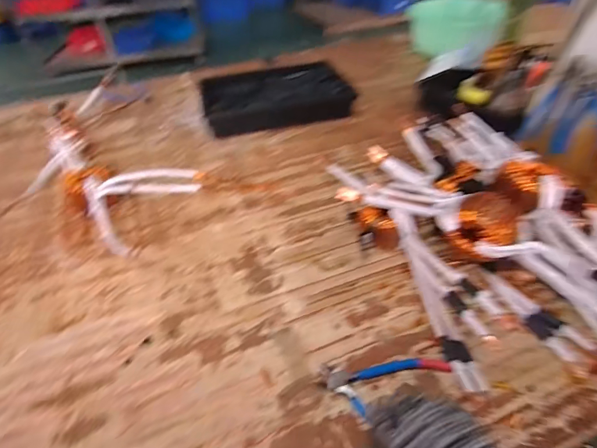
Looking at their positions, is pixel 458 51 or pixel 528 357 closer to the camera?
pixel 528 357

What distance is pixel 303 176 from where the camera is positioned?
683mm

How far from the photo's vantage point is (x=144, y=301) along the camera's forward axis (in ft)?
1.586

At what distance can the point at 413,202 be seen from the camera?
1.684 feet

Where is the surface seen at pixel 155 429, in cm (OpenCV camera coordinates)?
(-15.1, 21.7, 36.7)

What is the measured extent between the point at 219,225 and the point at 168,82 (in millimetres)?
696

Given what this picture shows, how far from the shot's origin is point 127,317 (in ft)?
1.527

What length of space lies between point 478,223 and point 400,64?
0.821 m

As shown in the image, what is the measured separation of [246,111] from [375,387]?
68.3 centimetres

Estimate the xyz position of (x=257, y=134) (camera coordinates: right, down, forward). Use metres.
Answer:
(-0.096, -0.208, 0.810)

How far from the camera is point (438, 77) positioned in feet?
2.864

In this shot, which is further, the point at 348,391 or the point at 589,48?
the point at 589,48

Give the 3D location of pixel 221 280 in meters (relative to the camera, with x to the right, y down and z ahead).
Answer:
(-0.111, 0.082, 0.506)

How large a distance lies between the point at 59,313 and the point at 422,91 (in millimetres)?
886

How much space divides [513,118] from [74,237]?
33.87 inches

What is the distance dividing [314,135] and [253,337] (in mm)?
510

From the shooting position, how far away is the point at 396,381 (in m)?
0.392

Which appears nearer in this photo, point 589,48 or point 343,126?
point 589,48

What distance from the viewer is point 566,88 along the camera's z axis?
602 millimetres

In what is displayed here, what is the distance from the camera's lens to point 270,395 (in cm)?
38.6

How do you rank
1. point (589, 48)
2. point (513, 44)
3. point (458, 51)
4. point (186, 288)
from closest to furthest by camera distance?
point (186, 288) < point (589, 48) < point (513, 44) < point (458, 51)

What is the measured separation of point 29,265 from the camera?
21.39 inches

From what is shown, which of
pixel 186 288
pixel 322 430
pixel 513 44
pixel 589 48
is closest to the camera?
pixel 322 430
